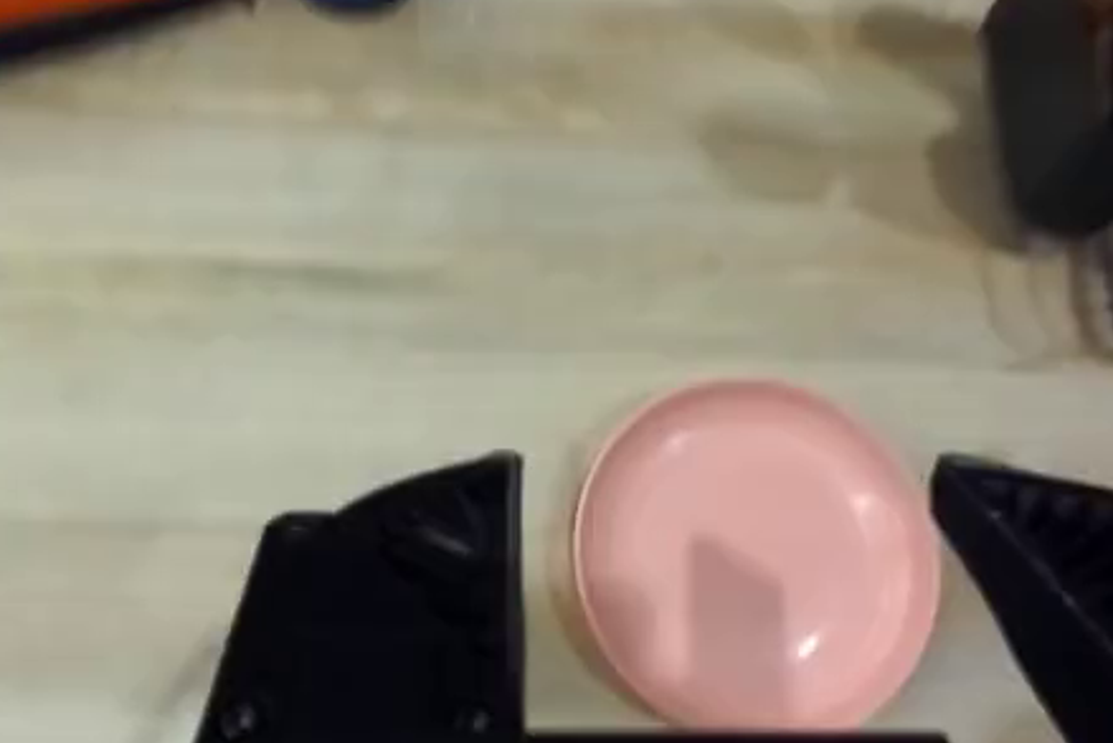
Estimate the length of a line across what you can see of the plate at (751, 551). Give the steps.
Physical size: about 18.5 cm
Opposite edges: (571, 554), (939, 554)
Size in pixels = 939 - 571 = 368 px
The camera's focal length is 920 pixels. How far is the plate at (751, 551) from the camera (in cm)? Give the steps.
Distance from the camera = focal length * physical size / size in pixels = 920 * 18.5 / 368 = 46.2 cm
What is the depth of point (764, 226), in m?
0.519
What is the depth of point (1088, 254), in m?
0.530
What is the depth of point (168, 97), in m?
0.515
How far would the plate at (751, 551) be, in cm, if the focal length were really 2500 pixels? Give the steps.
Distance from the camera = focal length * physical size / size in pixels = 2500 * 18.5 / 368 = 125.7 cm
